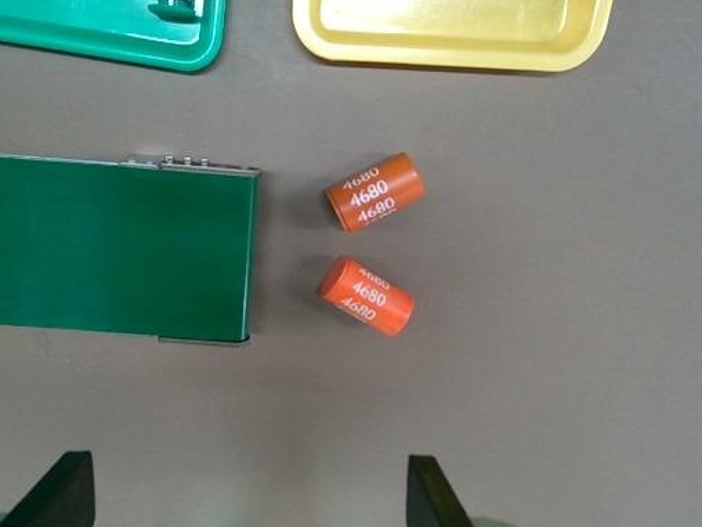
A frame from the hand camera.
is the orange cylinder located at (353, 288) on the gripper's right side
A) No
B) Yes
B) Yes
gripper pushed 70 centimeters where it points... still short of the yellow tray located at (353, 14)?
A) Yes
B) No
B) No
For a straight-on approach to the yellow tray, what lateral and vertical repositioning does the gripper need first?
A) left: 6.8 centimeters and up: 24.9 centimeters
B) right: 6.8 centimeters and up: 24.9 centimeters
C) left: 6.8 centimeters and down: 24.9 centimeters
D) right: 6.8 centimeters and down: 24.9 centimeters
B) right: 6.8 centimeters and up: 24.9 centimeters
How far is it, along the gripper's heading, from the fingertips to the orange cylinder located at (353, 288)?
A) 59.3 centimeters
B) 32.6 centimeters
B) 32.6 centimeters
